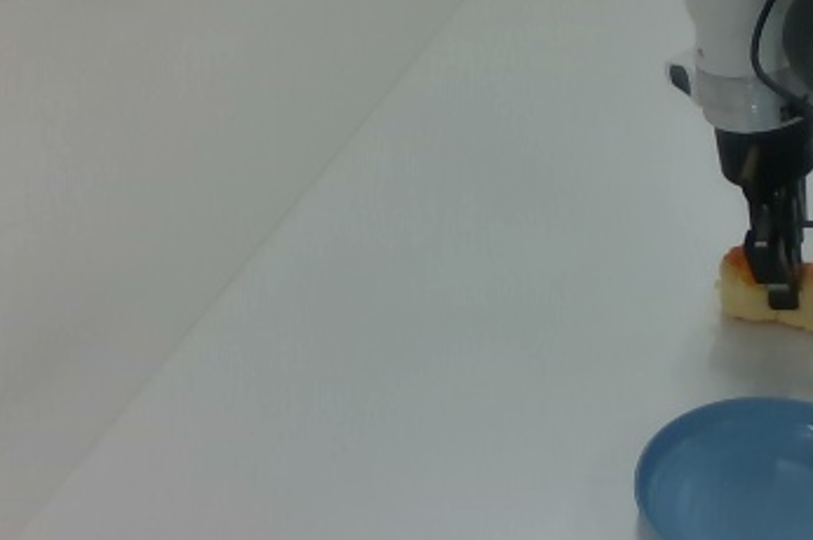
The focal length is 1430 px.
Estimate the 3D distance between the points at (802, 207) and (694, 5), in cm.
21.5
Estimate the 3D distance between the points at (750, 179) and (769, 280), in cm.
8.9
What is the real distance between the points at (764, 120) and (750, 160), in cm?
4.1
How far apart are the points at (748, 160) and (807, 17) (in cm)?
18.2
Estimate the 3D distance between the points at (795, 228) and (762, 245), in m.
0.05
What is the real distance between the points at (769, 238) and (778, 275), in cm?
4.6
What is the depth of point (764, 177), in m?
1.07
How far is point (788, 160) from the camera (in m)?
1.06
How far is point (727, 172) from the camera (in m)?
1.09
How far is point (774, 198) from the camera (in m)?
1.08
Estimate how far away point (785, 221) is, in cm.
110.4
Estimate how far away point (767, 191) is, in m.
1.08
